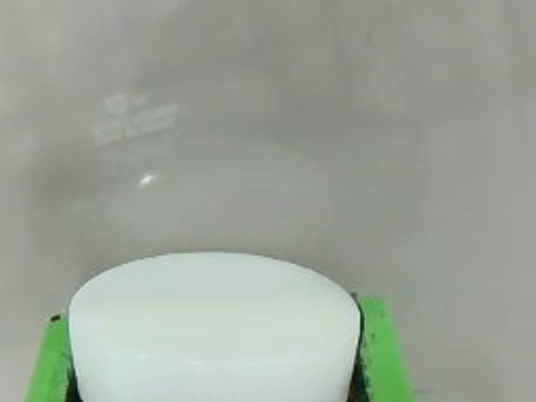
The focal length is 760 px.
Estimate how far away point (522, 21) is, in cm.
14.3
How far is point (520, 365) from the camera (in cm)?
17.4
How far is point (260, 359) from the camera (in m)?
0.13
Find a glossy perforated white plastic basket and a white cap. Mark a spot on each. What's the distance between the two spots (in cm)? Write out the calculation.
Glossy perforated white plastic basket: pixel (465, 7), depth: about 14.2 cm
White cap: pixel (199, 350), depth: about 13.0 cm
Gap across the image: about 8.3 cm
Depth gap = 14.2 - 13.0 = 1.2 cm
Distance = sqrt(gap across the image^2 + depth gap^2) = sqrt(8.3^2 + 1.2^2) = 8.4 cm
